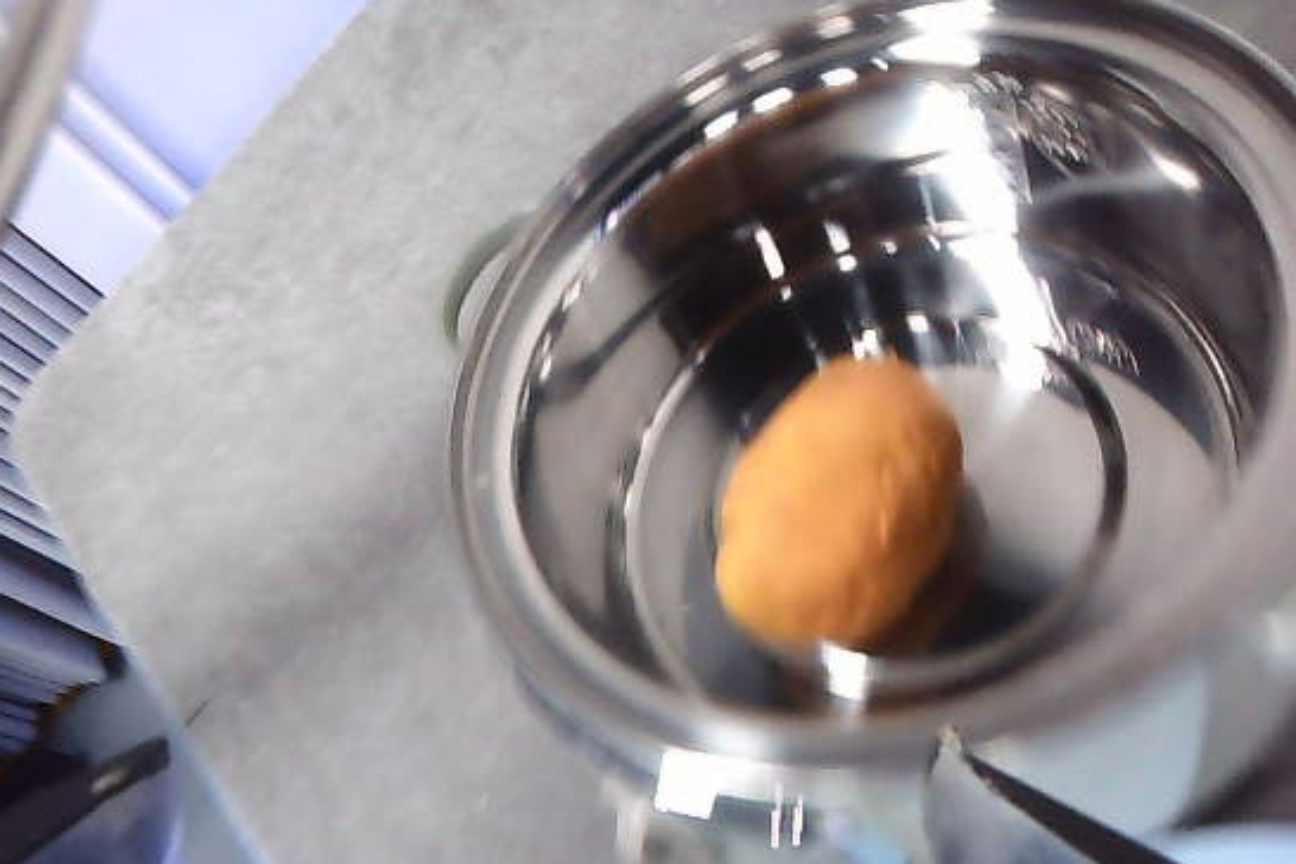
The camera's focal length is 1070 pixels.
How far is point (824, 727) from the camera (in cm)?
24.3
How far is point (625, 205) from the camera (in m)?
0.344
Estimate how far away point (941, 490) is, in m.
0.306
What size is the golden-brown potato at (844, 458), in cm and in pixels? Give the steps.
Real span ≈ 8.5 cm
Opposite edges: (825, 636), (856, 360)
Span in the image = √((856 − 825)² + (636 − 360)²) = 278 px
